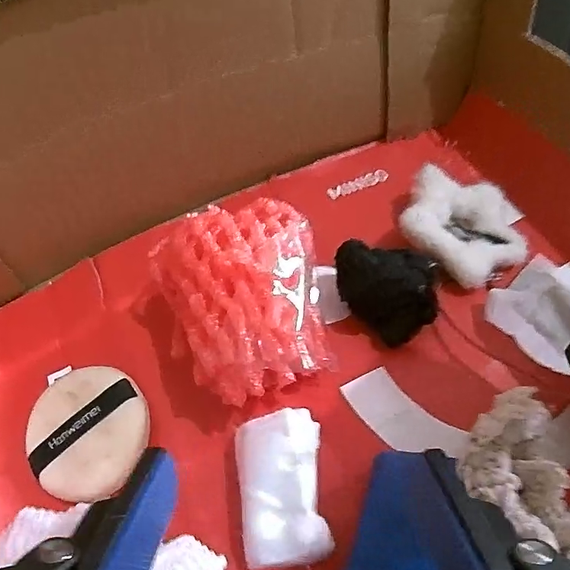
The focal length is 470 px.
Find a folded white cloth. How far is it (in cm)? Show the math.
Position in the image: (281, 500)
Opposite edges: (240, 493), (317, 484)
Size in pixels = √((317 − 240)² + (493 − 484)²) = 78 px
Actual size ≈ 2.4 cm
Depth = focal length × actual size ÷ size in pixels = 470 × 2.4 ÷ 78 = 14.5 cm
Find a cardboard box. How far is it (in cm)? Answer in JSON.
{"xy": [181, 80], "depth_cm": 17.0}
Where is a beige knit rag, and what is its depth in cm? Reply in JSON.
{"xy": [525, 469], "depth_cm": 13.6}
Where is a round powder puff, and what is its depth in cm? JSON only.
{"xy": [86, 435], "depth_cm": 16.0}
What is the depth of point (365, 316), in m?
0.180
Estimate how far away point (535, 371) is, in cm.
17.2
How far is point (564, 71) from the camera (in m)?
0.175
